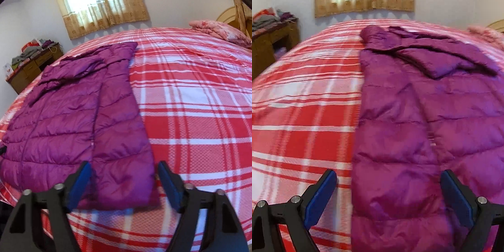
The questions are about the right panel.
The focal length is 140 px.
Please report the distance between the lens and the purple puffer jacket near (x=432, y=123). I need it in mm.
141 mm.
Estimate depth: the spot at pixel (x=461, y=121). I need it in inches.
5.4 in.
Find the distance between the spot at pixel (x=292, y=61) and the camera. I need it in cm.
30.8 cm.
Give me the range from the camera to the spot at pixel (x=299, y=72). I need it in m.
0.251 m.
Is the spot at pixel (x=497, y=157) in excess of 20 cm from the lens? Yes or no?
No.
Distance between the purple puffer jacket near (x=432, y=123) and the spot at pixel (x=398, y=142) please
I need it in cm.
4.8 cm.
